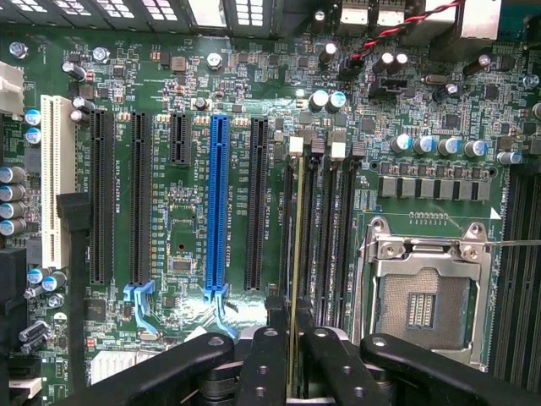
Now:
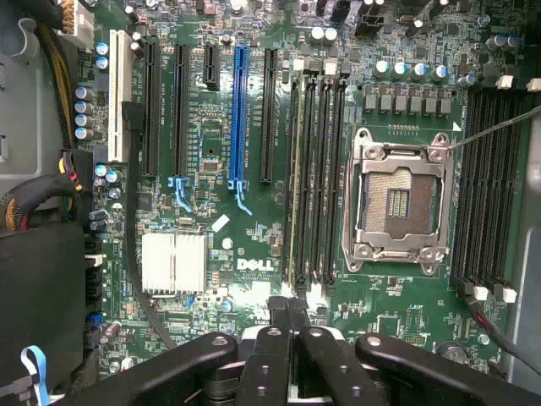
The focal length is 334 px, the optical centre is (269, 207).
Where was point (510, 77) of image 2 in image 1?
out of view
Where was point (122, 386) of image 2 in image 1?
on the gripper
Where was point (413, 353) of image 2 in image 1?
on the gripper
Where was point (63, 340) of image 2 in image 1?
out of view
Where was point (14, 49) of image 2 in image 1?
out of view
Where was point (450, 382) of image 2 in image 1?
on the gripper
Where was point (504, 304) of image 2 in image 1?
out of view
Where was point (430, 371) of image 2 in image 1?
on the gripper
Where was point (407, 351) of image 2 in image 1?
on the gripper
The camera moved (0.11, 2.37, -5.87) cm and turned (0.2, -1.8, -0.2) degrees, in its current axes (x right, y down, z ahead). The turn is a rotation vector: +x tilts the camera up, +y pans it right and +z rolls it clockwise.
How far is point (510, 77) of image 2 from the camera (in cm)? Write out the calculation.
Same point in image 1: out of view, so can't triangulate
Estimated depth ≈ 23.0 cm
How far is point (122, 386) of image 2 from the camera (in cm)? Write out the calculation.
Same point in image 1: it moves with the camera, so can't triangulate
Estimated depth ≈ 7.8 cm
